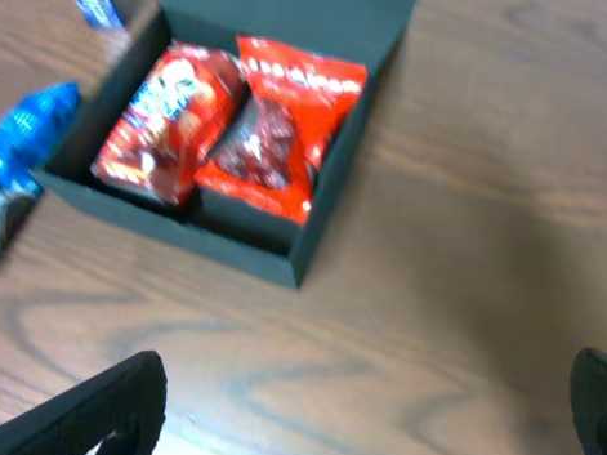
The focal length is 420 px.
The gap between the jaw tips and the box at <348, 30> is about 17.6 in.
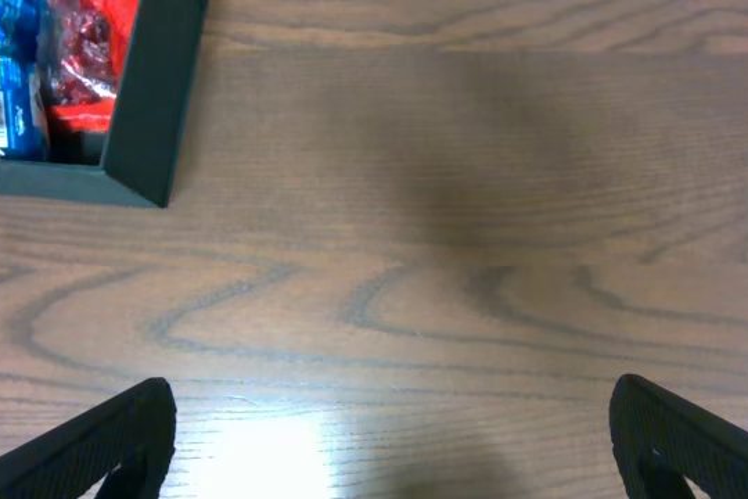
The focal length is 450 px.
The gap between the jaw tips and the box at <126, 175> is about 10.1 in.
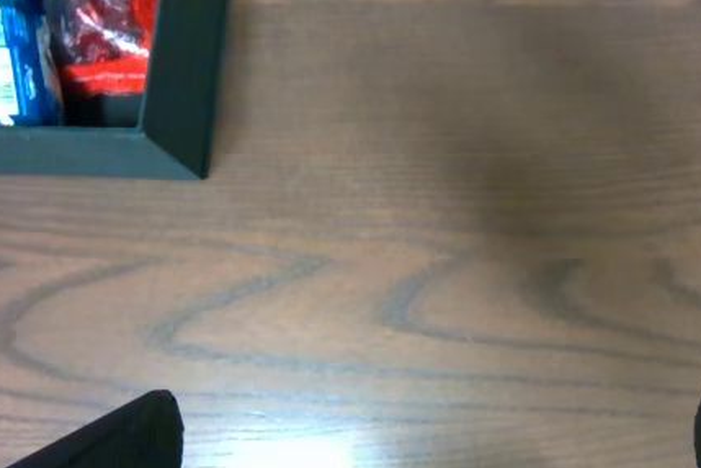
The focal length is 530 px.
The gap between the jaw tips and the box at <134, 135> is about 8.8 in.
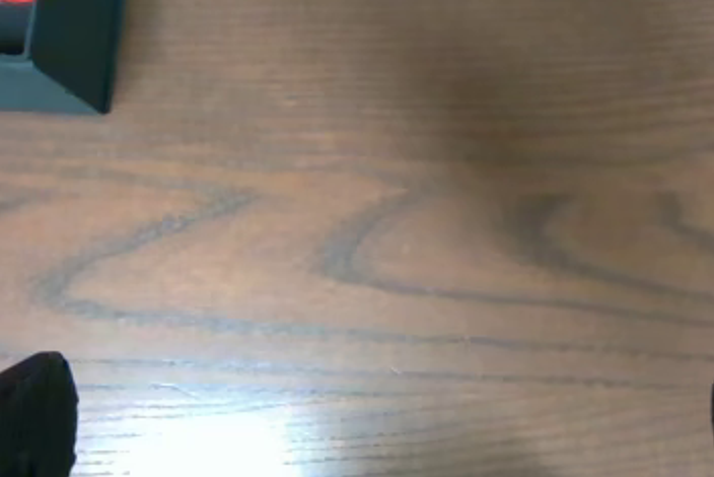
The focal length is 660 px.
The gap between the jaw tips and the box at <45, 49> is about 9.3 in.
